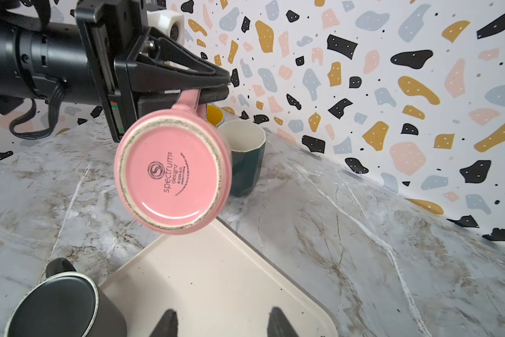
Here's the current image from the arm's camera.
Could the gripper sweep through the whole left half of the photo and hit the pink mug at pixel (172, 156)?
Yes
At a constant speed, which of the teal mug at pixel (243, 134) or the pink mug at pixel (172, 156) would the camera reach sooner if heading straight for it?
The pink mug
